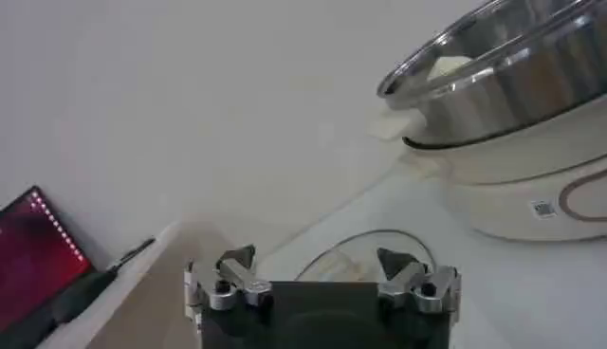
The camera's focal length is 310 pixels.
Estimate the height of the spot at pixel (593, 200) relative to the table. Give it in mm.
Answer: 56 mm
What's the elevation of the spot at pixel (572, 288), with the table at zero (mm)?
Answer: 0 mm
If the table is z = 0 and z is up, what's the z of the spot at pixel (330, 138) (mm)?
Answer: 147 mm
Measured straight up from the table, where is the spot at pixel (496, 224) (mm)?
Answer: 35 mm
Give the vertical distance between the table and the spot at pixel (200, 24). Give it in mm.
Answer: 484 mm
